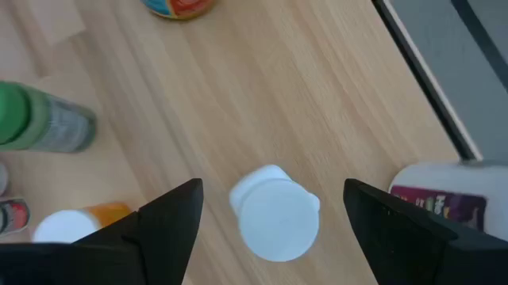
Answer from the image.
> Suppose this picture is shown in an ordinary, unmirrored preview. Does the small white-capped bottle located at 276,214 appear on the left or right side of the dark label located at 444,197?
left
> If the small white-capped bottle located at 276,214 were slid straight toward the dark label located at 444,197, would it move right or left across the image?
right
